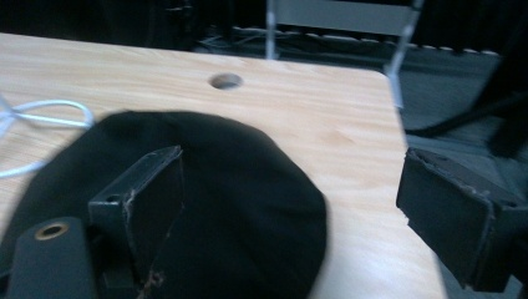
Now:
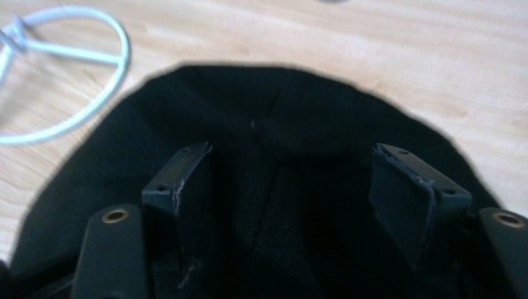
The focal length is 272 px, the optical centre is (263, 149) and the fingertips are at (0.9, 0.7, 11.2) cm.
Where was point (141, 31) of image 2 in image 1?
[101, 111]
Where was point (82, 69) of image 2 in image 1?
[56, 133]
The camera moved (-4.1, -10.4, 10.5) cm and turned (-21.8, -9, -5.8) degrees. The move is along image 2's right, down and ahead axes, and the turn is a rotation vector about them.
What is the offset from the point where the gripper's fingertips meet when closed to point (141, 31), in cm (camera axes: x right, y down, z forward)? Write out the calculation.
Match in image 1: (101, 111)
Lens distortion: small
Without the rotation = (101, 111) rotated by (21.8, 9, 5.8) degrees = (146, -14)
Shift in y = -14 - 31 = -45 px
Pixels from centre = -14 - 149 = -163 px
Depth = (focal length * move down - pixels from centre * move ahead) / shift = (272 * (-10.4) - (-163) * 10.5) / (-45) = (-2828.8 - (-1711.5)) / (-45) = -1117.3 / (-45) = 24.8 cm
Right of the camera ~ -11.3 cm
Down from the camera ~ -10.9 cm
From the fingertips = (right, down, depth) - fingertips = (-11.3, -10.9, 24.8) - (0.9, 0.7, 11.2) = (-12.2, -11.6, 13.6) cm
Between the fingers? no
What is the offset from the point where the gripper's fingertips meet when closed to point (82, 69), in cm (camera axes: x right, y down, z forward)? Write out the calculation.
Match in image 1: (56, 133)
Lens distortion: small
Without the rotation = (56, 133) rotated by (21.8, 9, 5.8) degrees = (107, 9)
Shift in y = 9 - 69 = -60 px
Pixels from centre = 9 - 149 = -140 px
Depth = (focal length * move down - pixels from centre * move ahead) / shift = (272 * (-10.4) - (-140) * 10.5) / (-60) = (-2828.8 - (-1470)) / (-60) = -1358.8 / (-60) = 22.6 cm
Right of the camera ~ -15.2 cm
Down from the camera ~ -6.8 cm
From the fingertips = (right, down, depth) - fingertips = (-15.2, -6.8, 22.6) - (0.9, 0.7, 11.2) = (-16.1, -7.5, 11.4) cm
Between the fingers? no
